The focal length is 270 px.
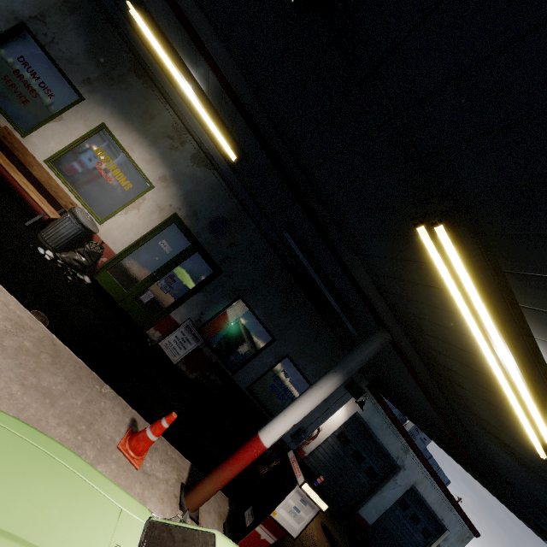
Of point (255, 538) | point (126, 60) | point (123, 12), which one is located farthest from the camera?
point (126, 60)

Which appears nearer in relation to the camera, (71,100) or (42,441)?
(42,441)

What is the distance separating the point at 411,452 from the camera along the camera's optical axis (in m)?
11.0

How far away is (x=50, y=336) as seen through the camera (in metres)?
3.86

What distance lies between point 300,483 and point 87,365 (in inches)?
148

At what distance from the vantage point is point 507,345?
2.28 m

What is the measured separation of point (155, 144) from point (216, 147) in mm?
1472

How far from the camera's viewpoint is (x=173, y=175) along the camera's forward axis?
6.78 m

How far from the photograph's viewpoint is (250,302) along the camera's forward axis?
768 centimetres

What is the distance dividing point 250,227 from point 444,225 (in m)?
5.78

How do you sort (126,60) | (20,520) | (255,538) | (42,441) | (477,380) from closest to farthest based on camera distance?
(20,520), (42,441), (477,380), (255,538), (126,60)

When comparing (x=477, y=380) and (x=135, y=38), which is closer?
(x=477, y=380)

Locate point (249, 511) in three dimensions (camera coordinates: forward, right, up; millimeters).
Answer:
(4227, -363, -3678)

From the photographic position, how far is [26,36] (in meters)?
5.80

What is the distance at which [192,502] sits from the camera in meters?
3.86

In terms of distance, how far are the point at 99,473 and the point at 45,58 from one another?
812 centimetres

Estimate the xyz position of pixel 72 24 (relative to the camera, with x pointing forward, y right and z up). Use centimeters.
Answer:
(592, -436, 539)

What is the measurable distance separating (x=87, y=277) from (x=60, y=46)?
5.03 m

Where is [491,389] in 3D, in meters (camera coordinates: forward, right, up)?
(3.21, 2.57, -1.36)

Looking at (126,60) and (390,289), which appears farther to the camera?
(126,60)

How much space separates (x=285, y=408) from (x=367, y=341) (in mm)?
1629

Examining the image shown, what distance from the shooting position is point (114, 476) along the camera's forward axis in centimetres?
322

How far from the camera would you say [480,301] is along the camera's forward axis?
2.11 metres
